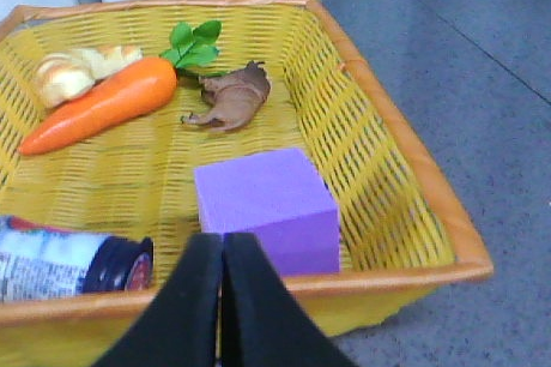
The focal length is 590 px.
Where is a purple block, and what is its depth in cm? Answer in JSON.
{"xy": [271, 194], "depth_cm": 29.0}
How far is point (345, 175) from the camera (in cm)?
36.7
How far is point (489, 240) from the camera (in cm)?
36.0
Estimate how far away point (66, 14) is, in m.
0.541
